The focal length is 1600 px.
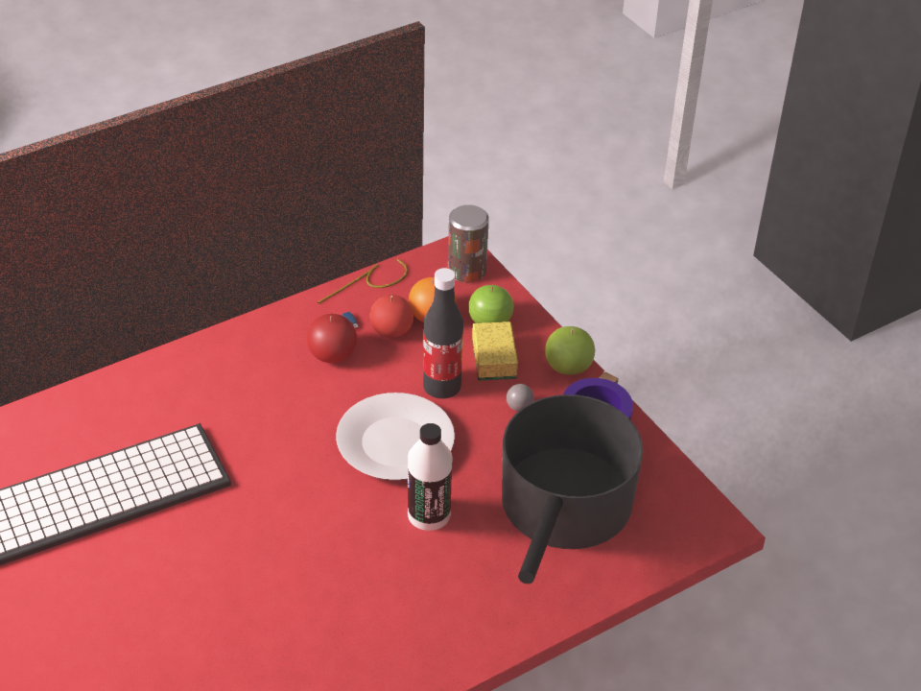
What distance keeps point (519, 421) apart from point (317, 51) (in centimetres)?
239.6

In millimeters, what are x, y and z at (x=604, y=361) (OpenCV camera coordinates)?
(326, 36, 3615)

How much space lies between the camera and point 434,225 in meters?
3.95

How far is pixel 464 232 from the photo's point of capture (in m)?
2.61

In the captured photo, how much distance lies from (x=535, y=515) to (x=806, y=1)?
5.305 ft

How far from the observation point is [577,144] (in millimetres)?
4201

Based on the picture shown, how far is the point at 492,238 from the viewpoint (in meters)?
3.92

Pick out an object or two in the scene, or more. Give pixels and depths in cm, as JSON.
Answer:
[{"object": "keyboard", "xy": [107, 491], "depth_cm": 232.0}, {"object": "bottle", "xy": [429, 480], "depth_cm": 222.9}]

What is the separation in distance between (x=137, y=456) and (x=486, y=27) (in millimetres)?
2532

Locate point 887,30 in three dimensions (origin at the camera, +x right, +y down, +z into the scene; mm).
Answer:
(858, -632, 3208)

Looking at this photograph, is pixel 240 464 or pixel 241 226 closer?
pixel 240 464

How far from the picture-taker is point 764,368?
11.849 feet

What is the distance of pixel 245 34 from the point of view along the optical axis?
453.8cm

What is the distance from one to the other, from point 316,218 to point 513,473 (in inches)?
30.77

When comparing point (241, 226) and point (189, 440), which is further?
point (241, 226)

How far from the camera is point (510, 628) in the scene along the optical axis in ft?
7.17

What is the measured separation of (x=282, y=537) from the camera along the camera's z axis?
2288 millimetres

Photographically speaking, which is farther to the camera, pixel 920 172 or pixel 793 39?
pixel 793 39
